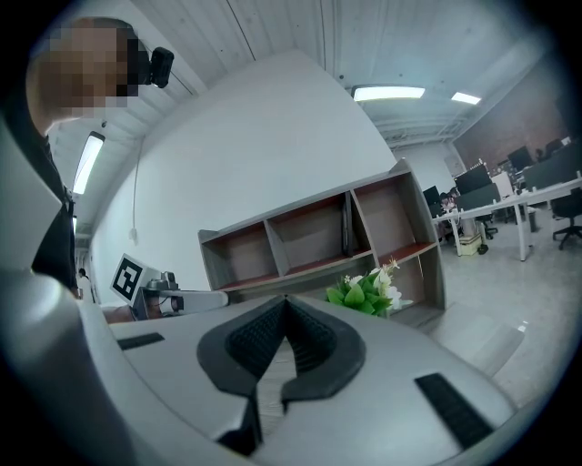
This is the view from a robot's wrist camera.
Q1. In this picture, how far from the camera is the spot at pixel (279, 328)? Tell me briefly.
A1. Estimated at 9.9 cm.

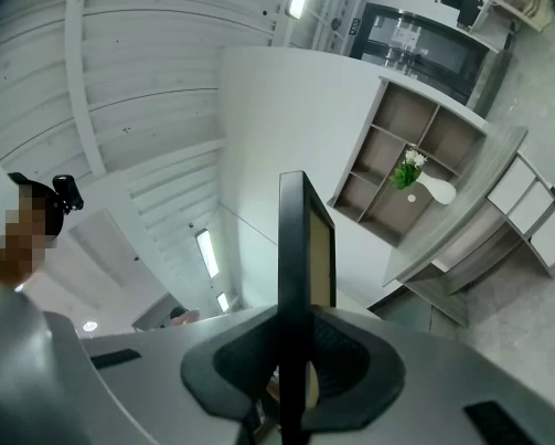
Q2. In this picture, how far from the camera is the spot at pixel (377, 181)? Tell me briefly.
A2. Estimated at 93.0 cm.

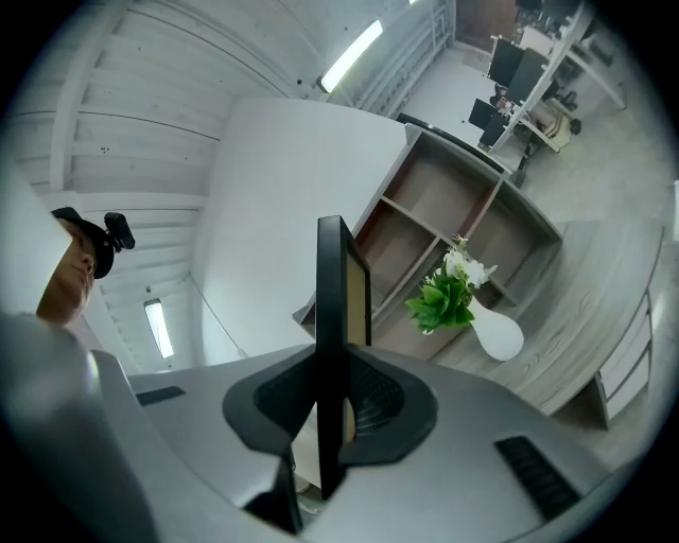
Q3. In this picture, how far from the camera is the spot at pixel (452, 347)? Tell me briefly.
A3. Estimated at 51.5 cm.

